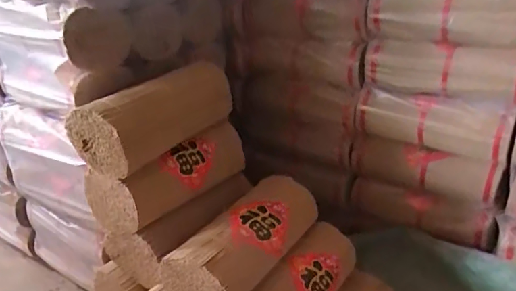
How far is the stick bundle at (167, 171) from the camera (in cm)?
94.5
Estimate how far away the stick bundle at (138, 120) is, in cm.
89.1
